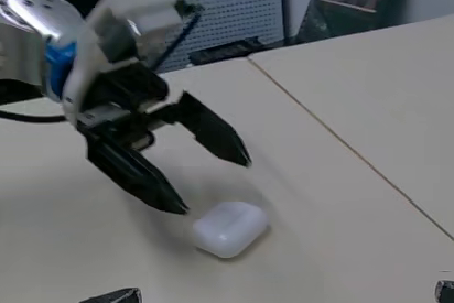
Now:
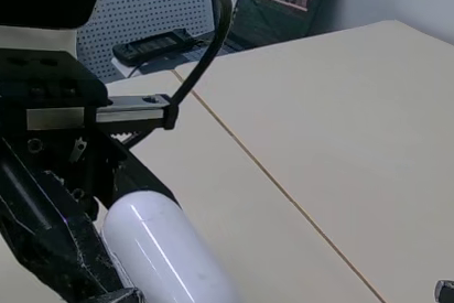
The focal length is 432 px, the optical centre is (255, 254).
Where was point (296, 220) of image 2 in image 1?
[356, 171]
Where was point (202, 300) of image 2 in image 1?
moved
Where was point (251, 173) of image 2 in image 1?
[315, 136]
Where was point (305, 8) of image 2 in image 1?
[374, 10]
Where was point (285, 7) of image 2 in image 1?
[353, 10]
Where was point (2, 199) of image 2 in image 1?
moved
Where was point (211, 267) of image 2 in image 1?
moved
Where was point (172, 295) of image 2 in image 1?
moved
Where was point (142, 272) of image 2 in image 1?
moved
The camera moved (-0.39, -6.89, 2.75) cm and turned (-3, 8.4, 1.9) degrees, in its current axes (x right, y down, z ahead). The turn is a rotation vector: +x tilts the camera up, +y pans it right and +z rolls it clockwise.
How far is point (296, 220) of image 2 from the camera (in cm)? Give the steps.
Same point in image 1: (356, 171)
Lens distortion: small
Without the rotation = (356, 171) rotated by (3, -8.4, -1.9) degrees = (289, 147)
Parallax in y = 147 − 220 = -73 px
Pixels from centre = 147 − 254 = -107 px
Depth = (focal length × move down − pixels from centre × move ahead) ÷ parallax = (432 × (-6.89) − (-107) × 2.75) ÷ (-73) = (-2976.48 − (-294.25)) ÷ (-73) = -2682.23 ÷ (-73) = 36.7 cm
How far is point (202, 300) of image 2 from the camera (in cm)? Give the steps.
Same point in image 1: it moved, so can't triangulate
Estimated depth ≈ 9.6 cm
